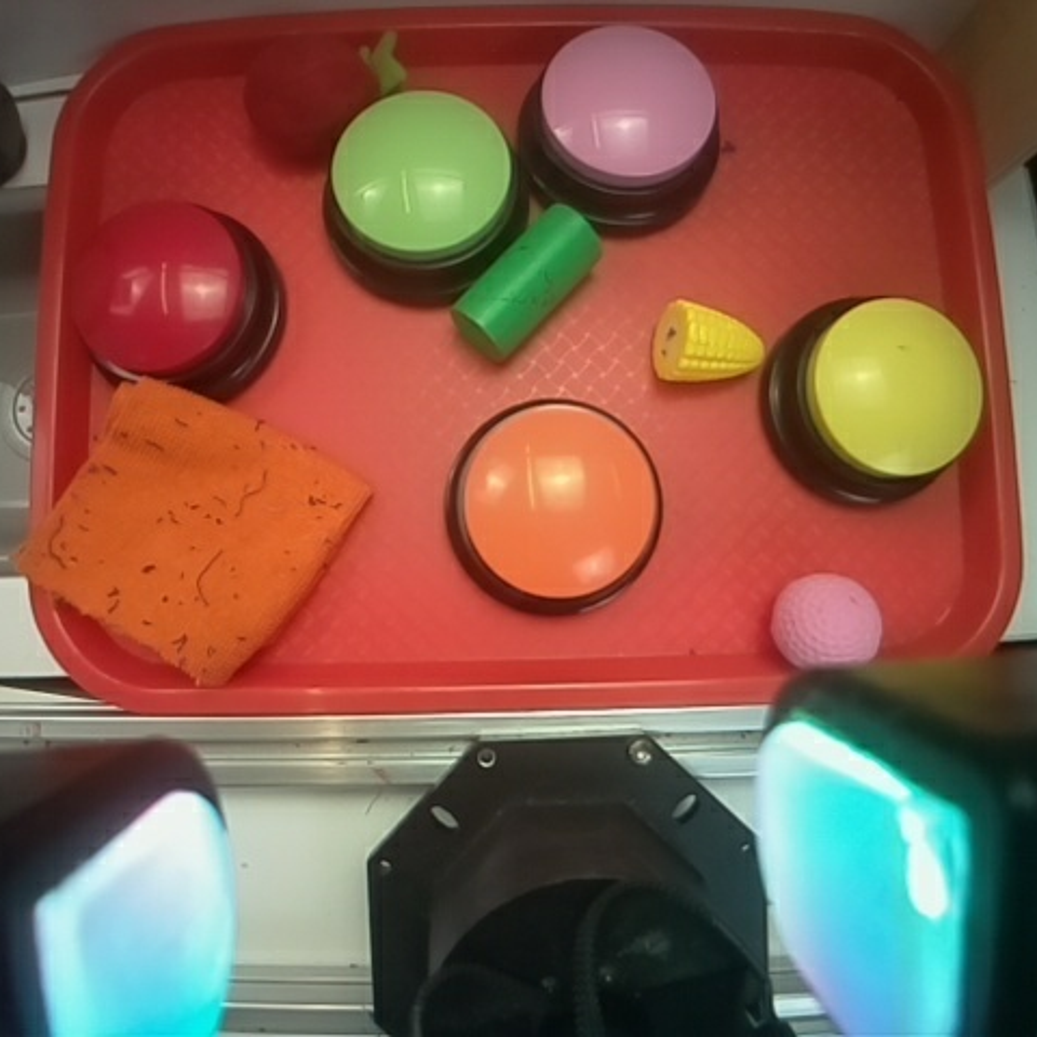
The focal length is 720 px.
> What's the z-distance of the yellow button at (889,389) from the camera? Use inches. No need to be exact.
11 in
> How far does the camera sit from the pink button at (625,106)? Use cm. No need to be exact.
28 cm
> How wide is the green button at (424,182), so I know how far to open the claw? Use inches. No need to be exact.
3 in
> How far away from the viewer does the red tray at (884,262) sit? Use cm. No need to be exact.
31 cm
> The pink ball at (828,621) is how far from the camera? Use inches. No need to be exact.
10 in
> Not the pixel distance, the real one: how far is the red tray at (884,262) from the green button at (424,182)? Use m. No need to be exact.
0.21 m
